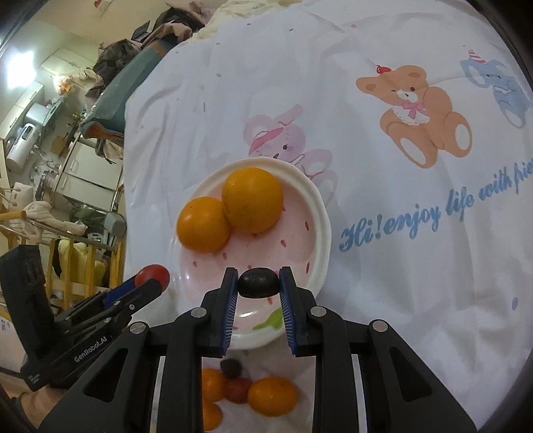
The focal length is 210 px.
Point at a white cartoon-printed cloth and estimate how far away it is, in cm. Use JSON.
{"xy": [416, 233], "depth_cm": 11.5}
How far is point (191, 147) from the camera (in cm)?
30.9
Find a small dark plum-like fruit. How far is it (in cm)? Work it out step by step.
Position in the image: (258, 282)
Edges: (255, 267), (260, 298)
Apparent size = √((260 - 255)² + (298 - 267)²) = 31 px
True size ≈ 1.8 cm
Distance from the camera = focal length × true size / apparent size = 210 × 1.8 / 31 = 12.2 cm
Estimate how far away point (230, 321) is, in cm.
8.1
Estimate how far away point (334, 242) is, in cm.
16.0
